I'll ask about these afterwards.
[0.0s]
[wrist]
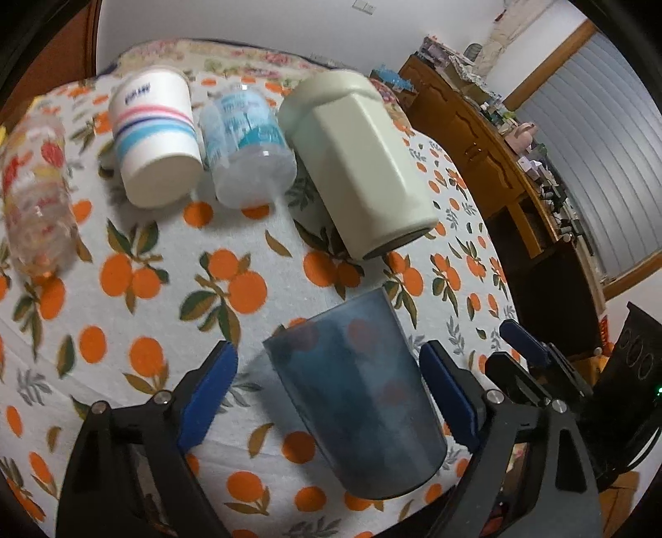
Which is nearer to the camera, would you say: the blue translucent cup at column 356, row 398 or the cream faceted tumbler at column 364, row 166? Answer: The blue translucent cup
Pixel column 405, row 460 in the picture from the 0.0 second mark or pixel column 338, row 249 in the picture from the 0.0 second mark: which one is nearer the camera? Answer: Pixel column 405, row 460 in the picture from the 0.0 second mark
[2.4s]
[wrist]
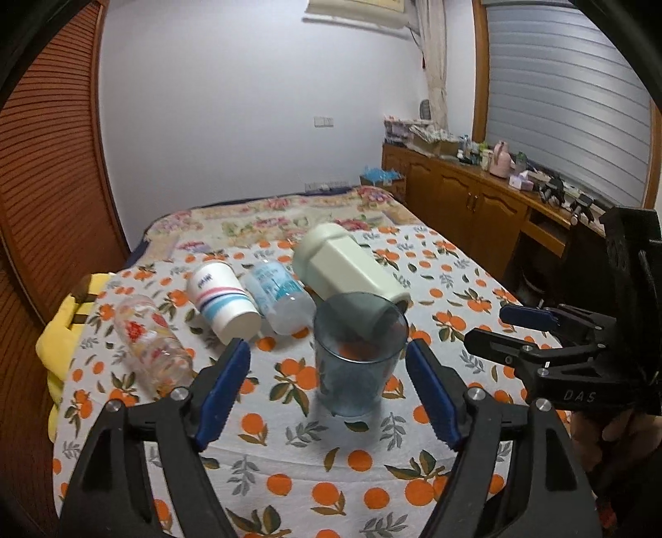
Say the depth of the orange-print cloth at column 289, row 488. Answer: 14.9 cm
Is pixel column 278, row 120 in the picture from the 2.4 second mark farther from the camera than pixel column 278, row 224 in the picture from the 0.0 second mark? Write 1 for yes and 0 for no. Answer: 1
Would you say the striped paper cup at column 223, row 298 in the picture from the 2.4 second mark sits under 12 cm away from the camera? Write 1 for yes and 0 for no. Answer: 0
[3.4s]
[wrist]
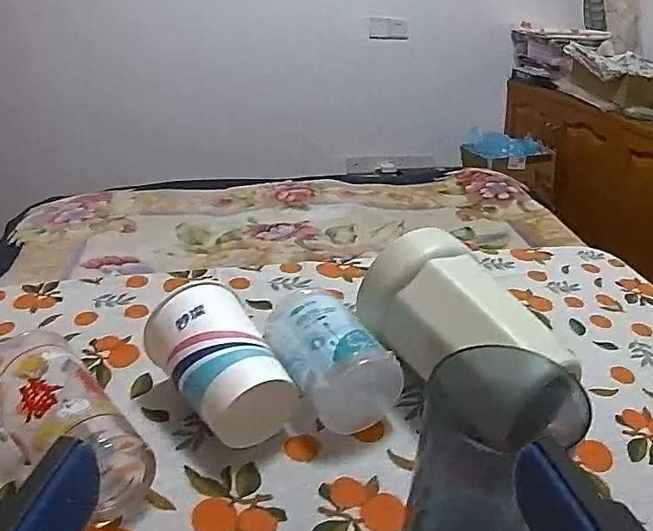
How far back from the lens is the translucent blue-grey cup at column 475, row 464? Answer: 17.9 cm
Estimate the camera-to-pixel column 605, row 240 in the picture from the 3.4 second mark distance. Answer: 180.2 cm
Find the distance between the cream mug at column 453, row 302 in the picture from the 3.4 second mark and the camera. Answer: 31.1 cm
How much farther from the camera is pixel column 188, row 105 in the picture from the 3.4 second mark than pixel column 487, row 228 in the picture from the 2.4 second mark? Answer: 80.1 cm
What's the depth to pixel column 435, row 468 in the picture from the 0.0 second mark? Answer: 8.8 cm
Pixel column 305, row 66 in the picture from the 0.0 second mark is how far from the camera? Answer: 91.9 cm
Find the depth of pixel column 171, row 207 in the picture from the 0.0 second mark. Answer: 14.5 cm
